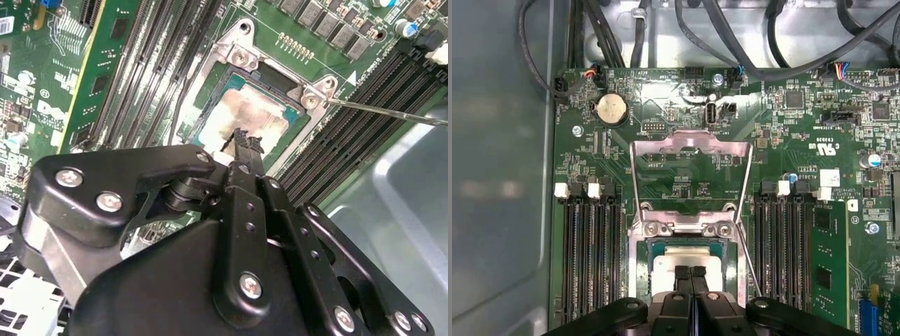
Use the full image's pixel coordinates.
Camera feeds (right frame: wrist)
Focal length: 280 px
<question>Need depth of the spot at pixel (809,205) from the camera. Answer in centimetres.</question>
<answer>About 17.3 centimetres</answer>
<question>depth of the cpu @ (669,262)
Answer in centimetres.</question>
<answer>About 16.9 centimetres</answer>
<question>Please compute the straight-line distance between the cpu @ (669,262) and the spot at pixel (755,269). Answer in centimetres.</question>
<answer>About 5.7 centimetres</answer>
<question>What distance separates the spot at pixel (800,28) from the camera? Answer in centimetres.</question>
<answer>About 20.3 centimetres</answer>
